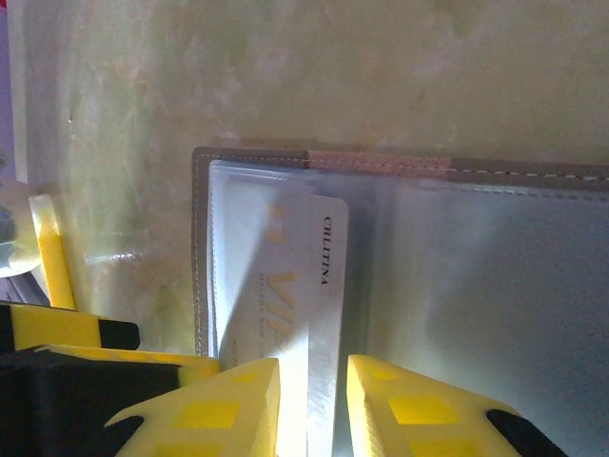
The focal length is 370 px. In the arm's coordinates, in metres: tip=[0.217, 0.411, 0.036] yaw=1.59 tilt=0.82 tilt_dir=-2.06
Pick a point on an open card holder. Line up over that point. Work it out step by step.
Open card holder: at (475, 304)
Going straight down, the gripper lands at: (341, 360)
Gap right in the image ≈ 0.031 m
Gap up in the image ≈ 0.018 m
Image right, in the arm's axes = (cos(yaw), sin(yaw)) = (cos(1.59), sin(1.59)) = (-0.019, 1.000)
Image up, in the arm's axes = (-sin(yaw), cos(yaw)) = (-1.000, -0.019)
Move = gap right × image right + gap up × image up = 0.031 × (-0.019, 1.000) + 0.018 × (-1.000, -0.019) = (-0.019, 0.031) m
New position = tip + move = (0.217, 0.411) + (-0.019, 0.031) = (0.198, 0.442) m
Distance to move = √((-0.019)² + 0.031²) = 0.036 m
Lined up before the move (within 0.02 m)? 0.036 ≥ 0.02, so no
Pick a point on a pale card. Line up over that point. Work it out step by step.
Pale card: at (304, 276)
Going straight down, the gripper lands at: (341, 360)
Gap right in the image ≈ -0.012 m
Gap up in the image ≈ 0.022 m
Image right, in the arm's axes = (cos(yaw), sin(yaw)) = (cos(1.59), sin(1.59)) = (-0.019, 1.000)
Image up, in the arm's axes = (-sin(yaw), cos(yaw)) = (-1.000, -0.019)
Move = gap right × image right + gap up × image up = -0.012 × (-0.019, 1.000) + 0.022 × (-1.000, -0.019) = (-0.022, -0.012) m
New position = tip + move = (0.217, 0.411) + (-0.022, -0.012) = (0.195, 0.399) m
Distance to move = √((-0.022)² + (-0.012)²) = 0.025 m
Lined up before the move (within 0.02 m)? 0.025 ≥ 0.02, so no
